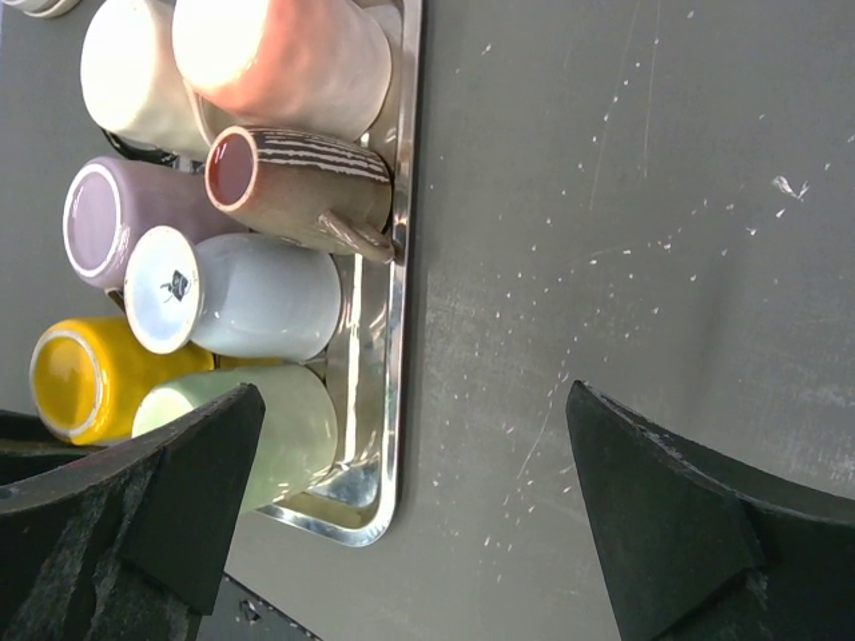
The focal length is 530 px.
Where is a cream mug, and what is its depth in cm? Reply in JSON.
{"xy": [281, 63], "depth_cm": 25.2}
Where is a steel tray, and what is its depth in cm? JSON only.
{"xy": [349, 508], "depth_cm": 32.8}
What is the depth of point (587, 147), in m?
0.25
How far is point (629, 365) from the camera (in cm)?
24.2
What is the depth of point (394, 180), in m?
0.31
